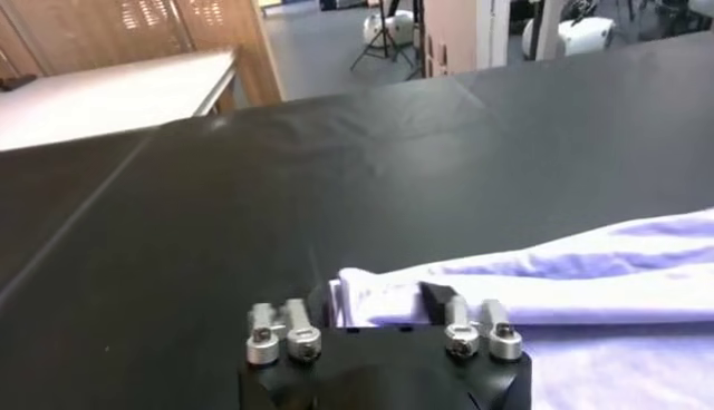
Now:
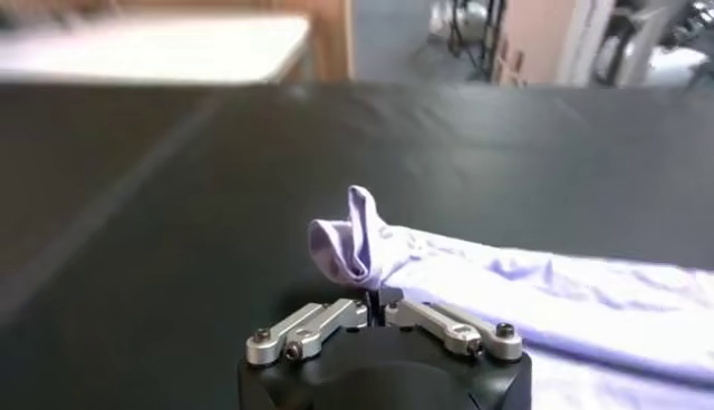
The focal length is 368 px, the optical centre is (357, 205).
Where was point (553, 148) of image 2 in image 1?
[454, 130]
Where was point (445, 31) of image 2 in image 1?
[378, 39]
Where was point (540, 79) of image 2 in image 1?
[464, 68]
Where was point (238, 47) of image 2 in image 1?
[163, 91]
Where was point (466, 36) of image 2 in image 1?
[399, 40]
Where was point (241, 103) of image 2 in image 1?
[166, 144]
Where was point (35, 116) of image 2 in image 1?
out of view
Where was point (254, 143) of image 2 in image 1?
[180, 179]
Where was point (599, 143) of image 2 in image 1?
[494, 118]
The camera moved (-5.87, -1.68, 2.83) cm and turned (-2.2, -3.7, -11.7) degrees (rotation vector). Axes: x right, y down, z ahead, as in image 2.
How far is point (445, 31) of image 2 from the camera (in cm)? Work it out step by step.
Same point in image 1: (378, 39)
Lens distortion: small
With the camera's turn undone = (378, 39) rotated by (2.2, 3.7, 11.7) degrees = (438, 31)
Shift in x = 438 - 445 = -7 px, too small to triangulate
Depth by eye ≈ 337.0 cm
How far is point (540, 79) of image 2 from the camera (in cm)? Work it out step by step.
Same point in image 1: (464, 68)
Lens distortion: small
With the camera's turn undone = (464, 68) rotated by (2.2, 3.7, 11.7) degrees = (520, 76)
Shift in x = 520 - 540 = -20 px
Pixels from centre = 520 - 357 = 163 px
Depth = (focal length · move right - pixels from centre · move ahead) / shift = (368 · (-5.87) - 163 · 2.83) / (-20) = (-2160.16 - 461.29) / (-20) = -2621.45 / (-20) = 131.1 cm
